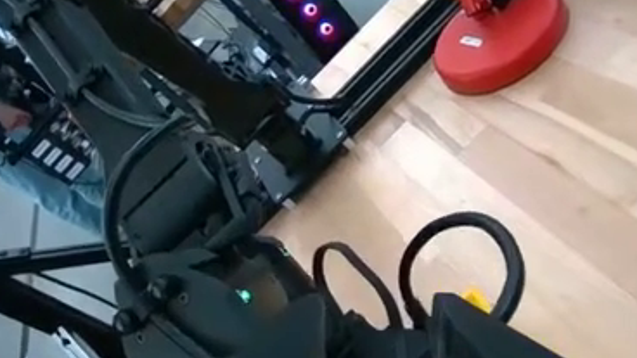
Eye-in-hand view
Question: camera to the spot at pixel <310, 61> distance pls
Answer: Around 254.6 cm.

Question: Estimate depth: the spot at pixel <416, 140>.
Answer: It's about 63.3 cm away.

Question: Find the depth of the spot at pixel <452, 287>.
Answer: 48.4 cm.

